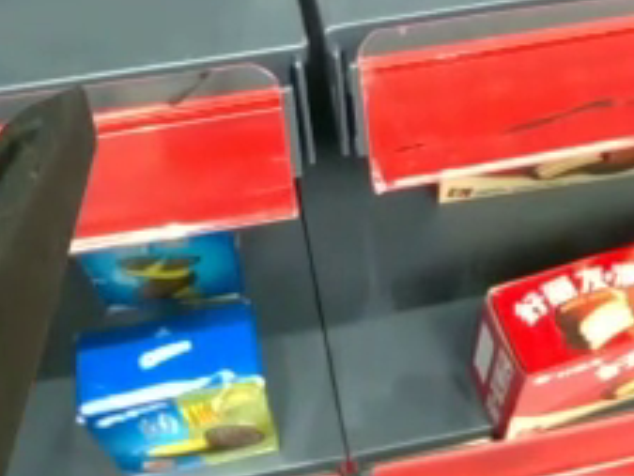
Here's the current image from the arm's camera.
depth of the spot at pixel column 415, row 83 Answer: 24.8 cm
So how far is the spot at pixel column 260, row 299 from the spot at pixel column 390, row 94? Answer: 41.6 cm
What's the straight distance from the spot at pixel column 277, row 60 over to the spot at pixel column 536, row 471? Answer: 44.7 cm
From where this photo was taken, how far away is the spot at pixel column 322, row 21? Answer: 24.5 cm
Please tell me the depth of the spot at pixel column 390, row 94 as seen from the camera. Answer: 24.9 cm
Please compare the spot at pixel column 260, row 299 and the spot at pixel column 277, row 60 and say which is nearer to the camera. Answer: The spot at pixel column 277, row 60
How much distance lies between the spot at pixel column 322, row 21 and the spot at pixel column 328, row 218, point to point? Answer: 43.7 cm
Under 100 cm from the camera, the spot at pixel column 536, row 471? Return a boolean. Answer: True
